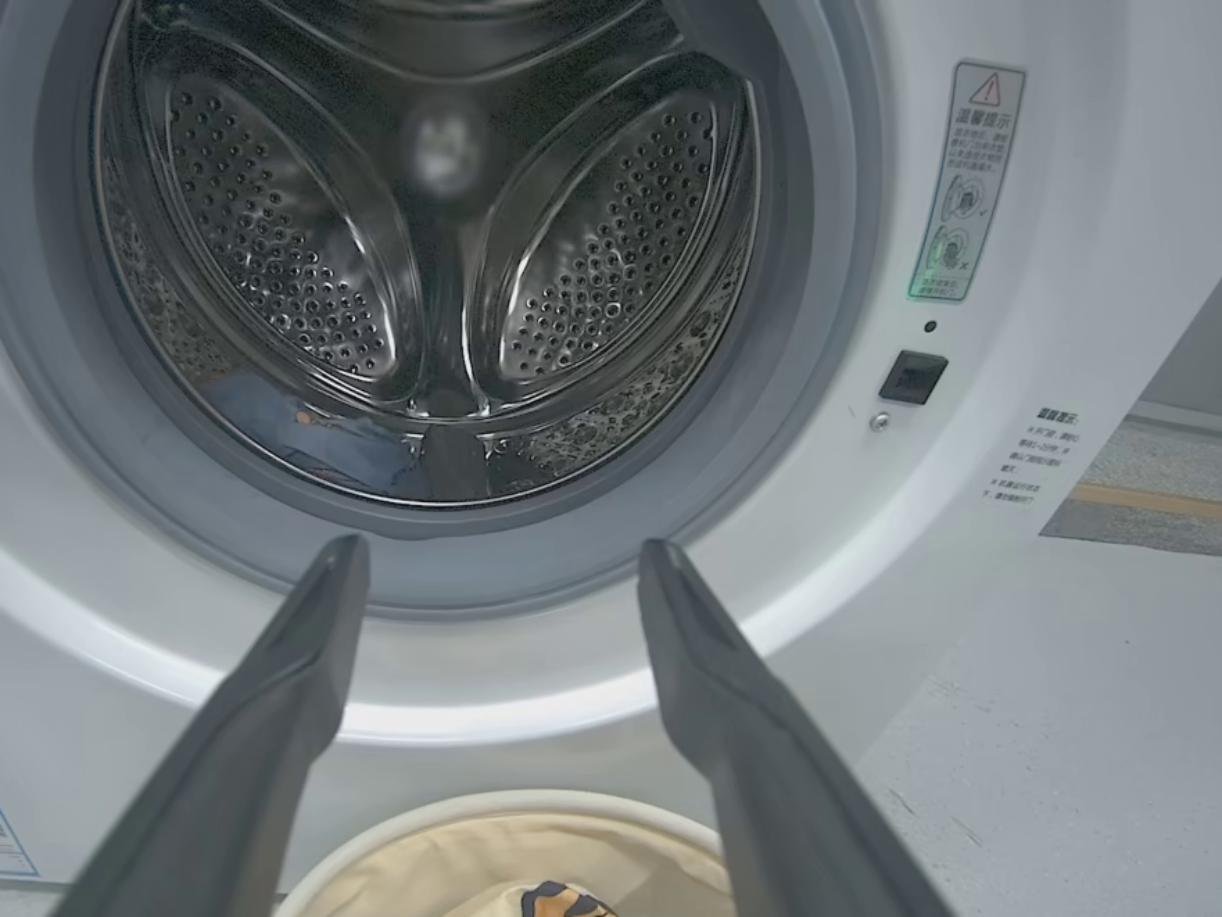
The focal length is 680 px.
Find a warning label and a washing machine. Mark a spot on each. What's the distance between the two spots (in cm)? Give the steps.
Warning label: at (988, 85), depth ≈ 22.0 cm
Washing machine: at (512, 286), depth ≈ 58.8 cm
Offset in the image plane ≈ 16.9 cm
Depth offset = 58.8 − 22.0 = 36.8 cm
Distance = √(offset in the image plane² + depth offset²) = √(16.9² + 36.8²) = 40.5 cm
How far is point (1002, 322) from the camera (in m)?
0.27
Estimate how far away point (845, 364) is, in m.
0.28
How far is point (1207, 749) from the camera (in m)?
0.80
